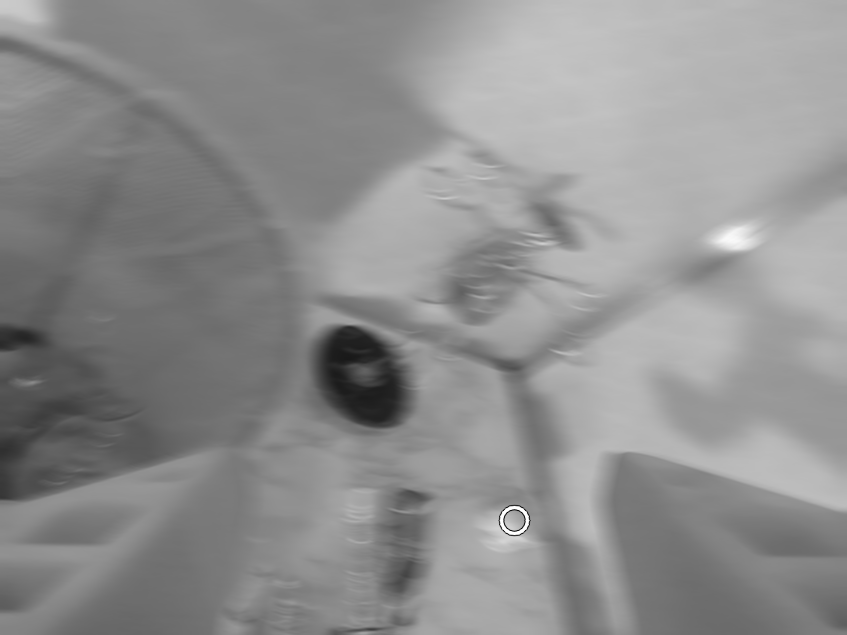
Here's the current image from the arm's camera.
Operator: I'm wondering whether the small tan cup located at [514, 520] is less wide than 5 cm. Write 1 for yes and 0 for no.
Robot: 0
